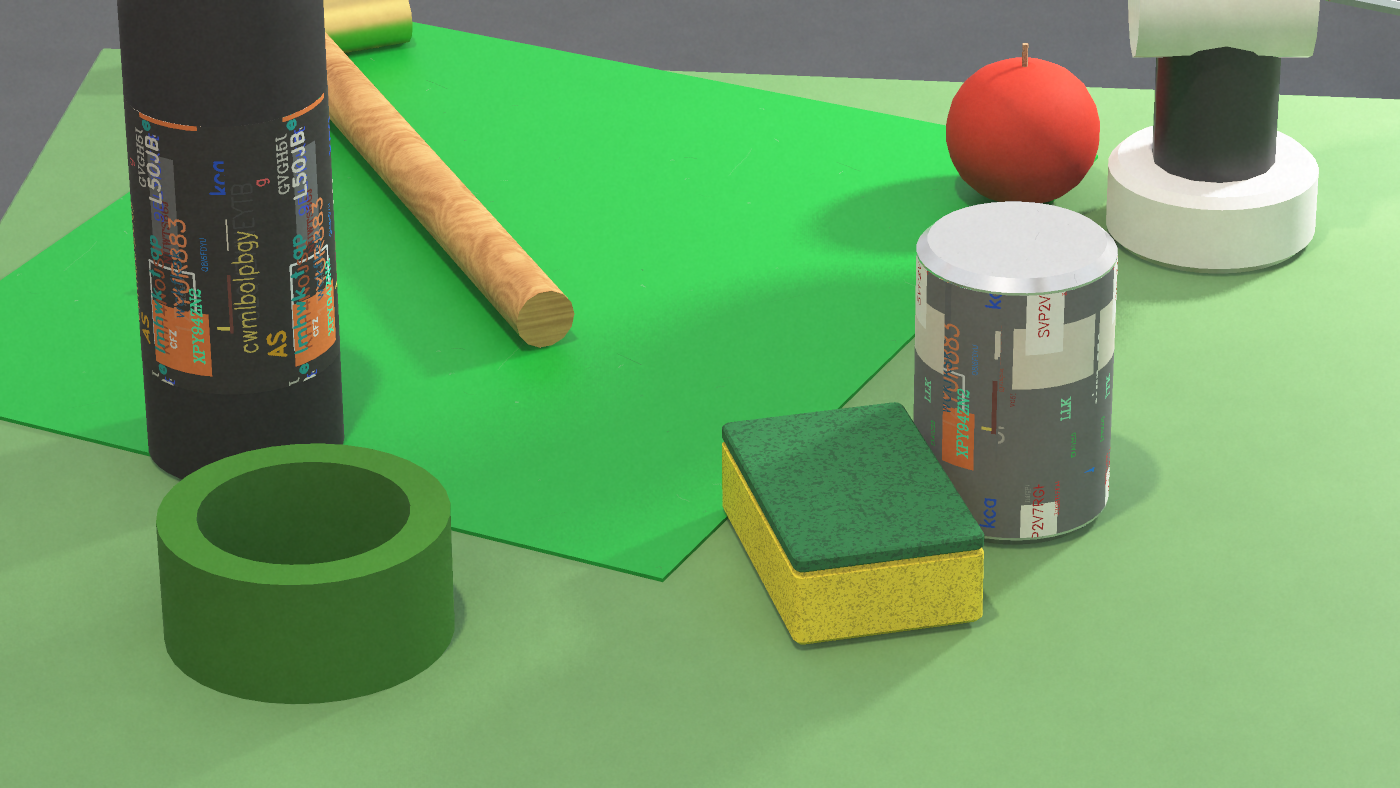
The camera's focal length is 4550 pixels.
<question>Which one is closer to the lens, the hammer near column 431, row 176 or the sponge near column 852, row 523, in this image?</question>
<answer>The sponge</answer>
<question>Not the pixel distance, the real one: how far is the can near column 1018, row 364 from the sponge near column 852, row 523?</question>
<answer>~0.09 m</answer>
<question>At what distance from the camera does the can near column 1018, row 364 appear?</question>
<answer>~1.65 m</answer>
